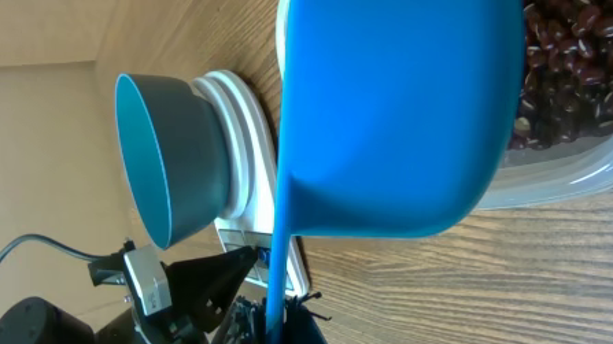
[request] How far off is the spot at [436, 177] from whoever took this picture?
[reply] That's 9.2 centimeters.
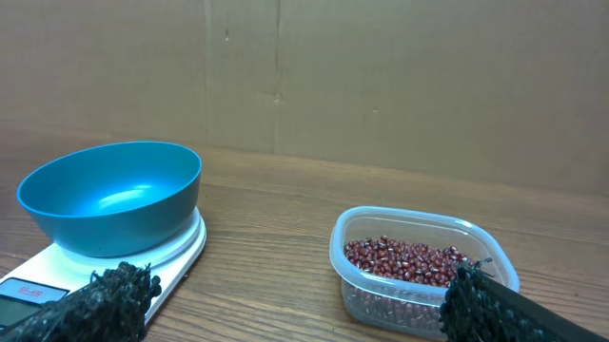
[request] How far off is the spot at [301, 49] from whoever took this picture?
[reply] That's 55.6 centimeters.
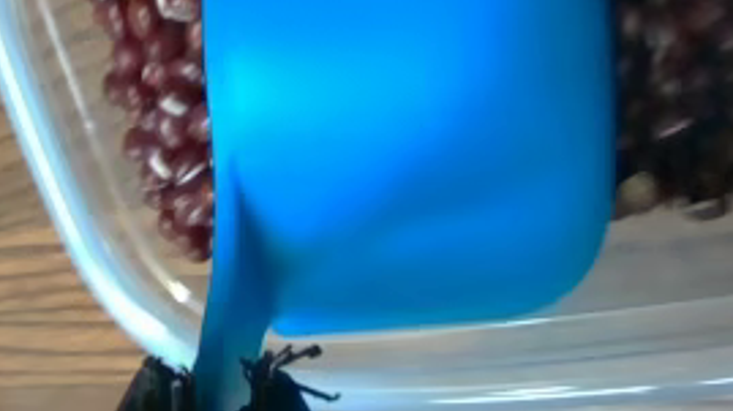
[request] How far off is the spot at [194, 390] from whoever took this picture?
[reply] That's 8.4 centimeters.
